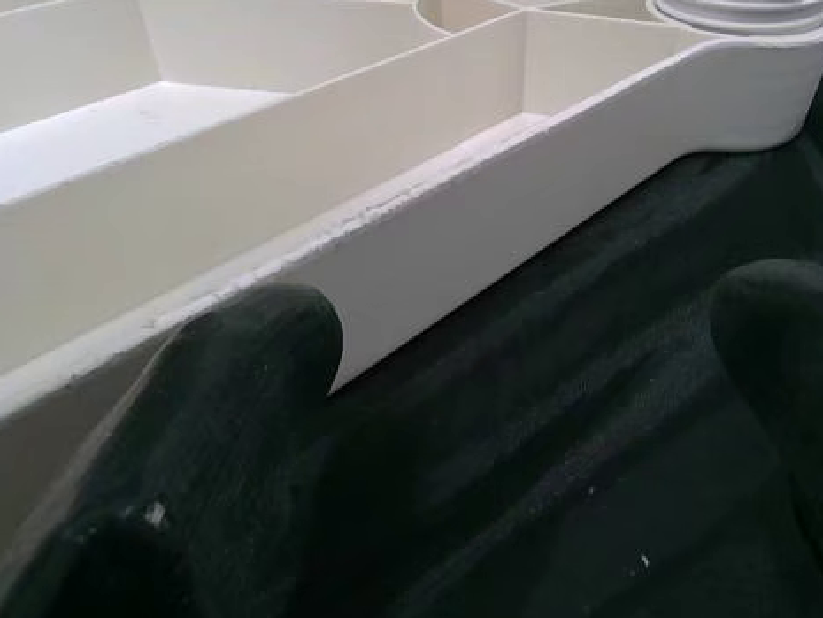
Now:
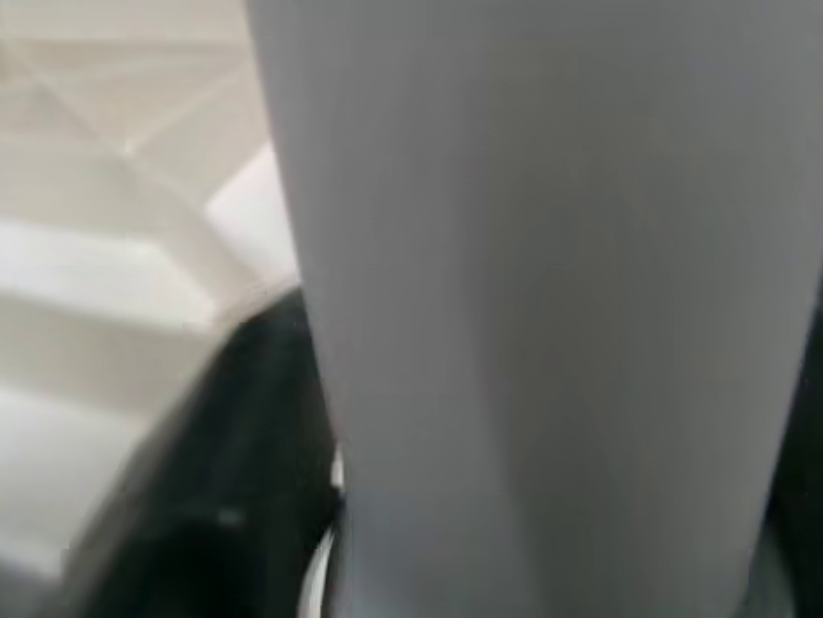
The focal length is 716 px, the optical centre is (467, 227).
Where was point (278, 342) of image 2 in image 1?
on the gripper
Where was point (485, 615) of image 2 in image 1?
out of view
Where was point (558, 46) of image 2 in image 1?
out of view
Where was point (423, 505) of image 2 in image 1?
out of view
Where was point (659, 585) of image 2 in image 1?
out of view
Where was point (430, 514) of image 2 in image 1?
out of view
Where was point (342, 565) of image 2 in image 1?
out of view
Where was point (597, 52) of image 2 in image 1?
out of view
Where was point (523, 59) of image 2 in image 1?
out of view
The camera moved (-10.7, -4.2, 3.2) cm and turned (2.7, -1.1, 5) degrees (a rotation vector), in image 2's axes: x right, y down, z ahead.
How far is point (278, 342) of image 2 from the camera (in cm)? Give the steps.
In image 1: it moves with the camera, so can't triangulate
Depth ≈ 6.8 cm
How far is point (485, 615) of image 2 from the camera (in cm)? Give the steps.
In image 1: out of view, so can't triangulate
Depth ≈ 5.8 cm
